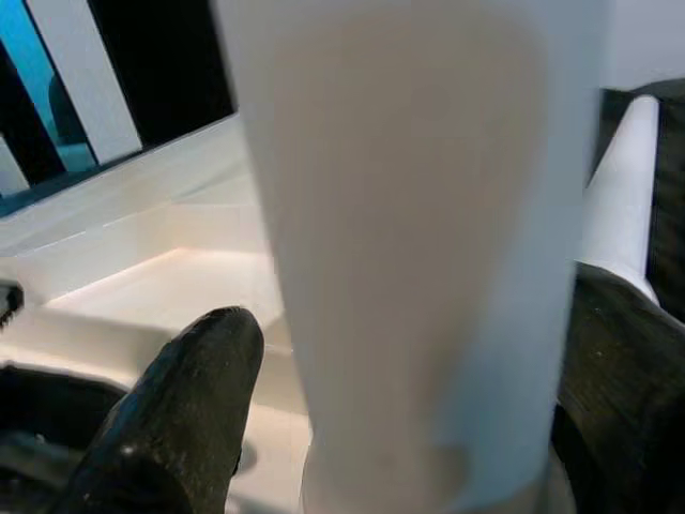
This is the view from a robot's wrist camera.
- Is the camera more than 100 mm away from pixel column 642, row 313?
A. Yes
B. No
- B
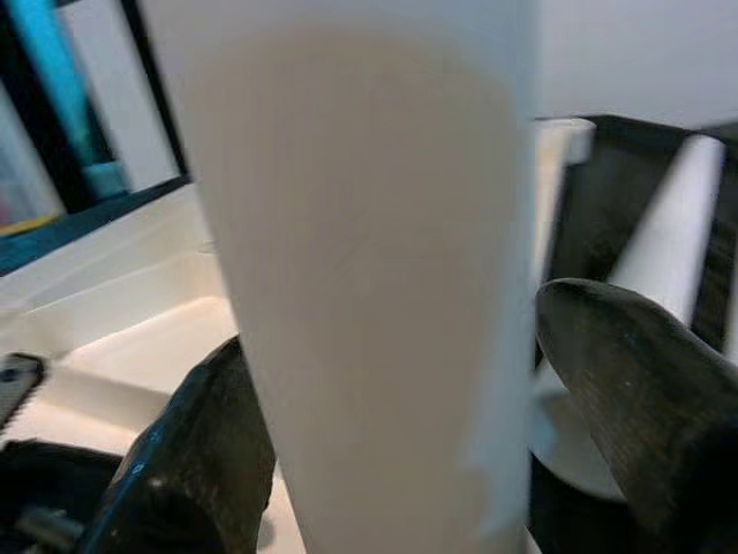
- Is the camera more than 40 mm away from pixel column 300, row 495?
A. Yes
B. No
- A
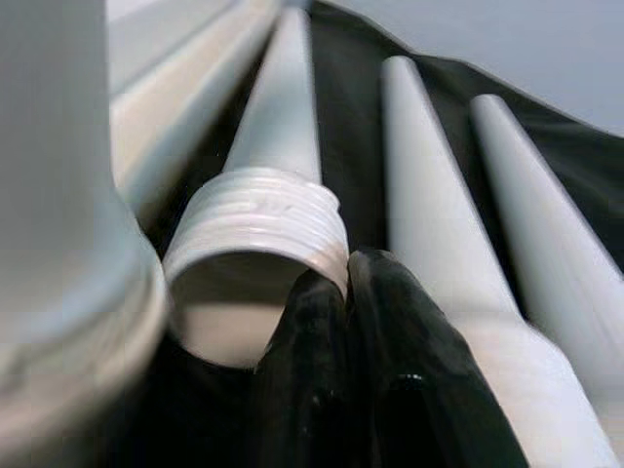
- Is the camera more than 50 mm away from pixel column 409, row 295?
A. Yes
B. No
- A
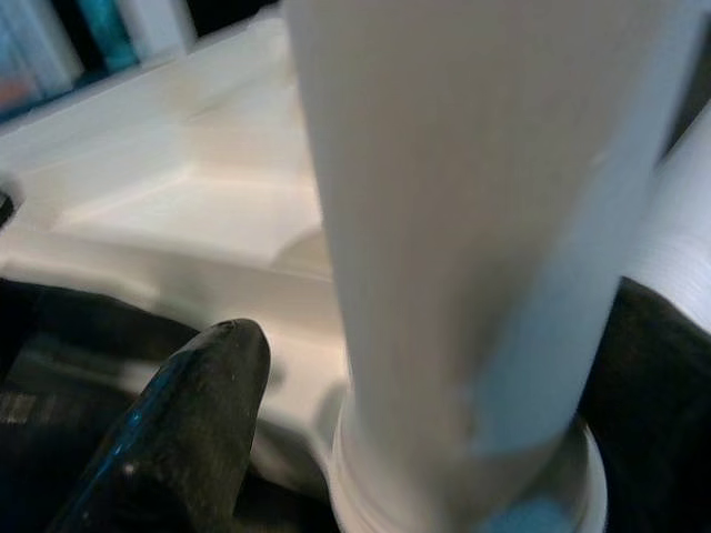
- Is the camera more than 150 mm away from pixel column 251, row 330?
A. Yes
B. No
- B
